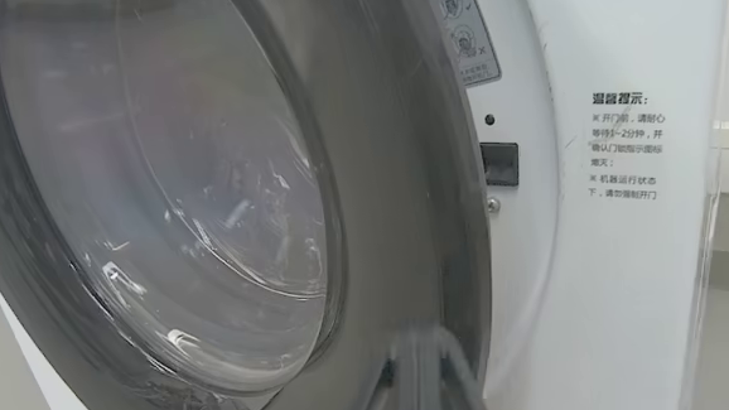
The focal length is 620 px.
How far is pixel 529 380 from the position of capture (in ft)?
1.121

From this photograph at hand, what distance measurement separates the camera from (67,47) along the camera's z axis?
449 mm

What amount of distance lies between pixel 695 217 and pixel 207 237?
0.355 metres

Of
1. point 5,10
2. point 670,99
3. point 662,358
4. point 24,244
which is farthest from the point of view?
point 24,244

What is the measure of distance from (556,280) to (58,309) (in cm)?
40.0

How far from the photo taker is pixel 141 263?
0.506 meters

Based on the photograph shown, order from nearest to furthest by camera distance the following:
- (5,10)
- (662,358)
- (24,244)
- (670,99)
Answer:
1. (670,99)
2. (662,358)
3. (5,10)
4. (24,244)

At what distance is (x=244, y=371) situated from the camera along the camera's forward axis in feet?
1.443

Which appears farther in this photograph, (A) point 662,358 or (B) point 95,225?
(B) point 95,225

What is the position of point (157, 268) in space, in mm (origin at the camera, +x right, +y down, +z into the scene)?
(-168, 52, 504)

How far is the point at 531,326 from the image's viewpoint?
332 millimetres

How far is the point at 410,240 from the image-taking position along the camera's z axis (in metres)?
0.242

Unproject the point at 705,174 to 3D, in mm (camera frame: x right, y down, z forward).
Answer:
(147, -13, 260)

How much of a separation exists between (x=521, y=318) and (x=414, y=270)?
125mm

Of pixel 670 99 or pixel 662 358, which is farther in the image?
pixel 662 358

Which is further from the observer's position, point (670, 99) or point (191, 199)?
point (191, 199)

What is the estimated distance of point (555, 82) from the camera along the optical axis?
274 mm

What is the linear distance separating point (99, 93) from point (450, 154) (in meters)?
0.345

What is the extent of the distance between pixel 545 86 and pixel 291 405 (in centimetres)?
24.7

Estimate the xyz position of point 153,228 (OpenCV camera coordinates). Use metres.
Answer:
(-0.171, 0.021, 0.507)

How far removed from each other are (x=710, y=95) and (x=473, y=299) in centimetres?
13.0

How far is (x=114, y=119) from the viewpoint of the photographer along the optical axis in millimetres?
480

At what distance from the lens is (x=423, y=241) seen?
0.775ft
